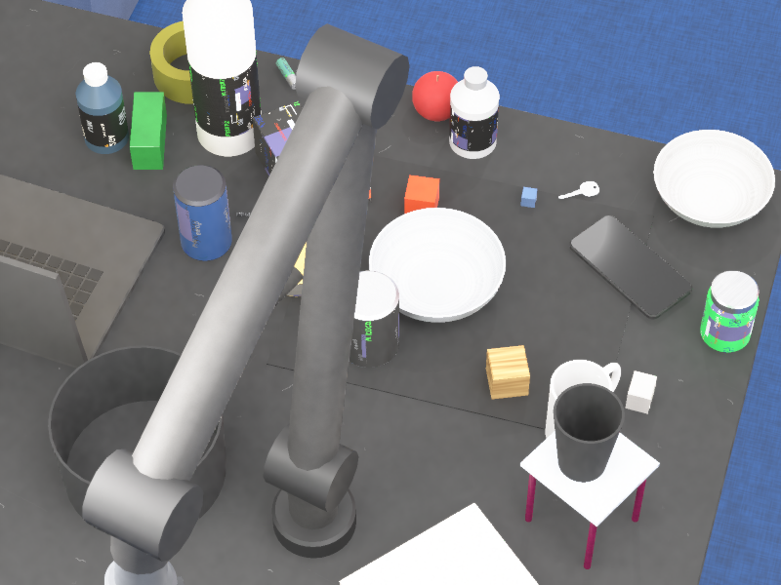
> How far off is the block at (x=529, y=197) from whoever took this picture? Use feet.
8.7 feet.
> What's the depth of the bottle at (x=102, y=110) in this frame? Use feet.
8.7 feet.
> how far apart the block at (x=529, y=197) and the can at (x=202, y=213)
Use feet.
1.4 feet.
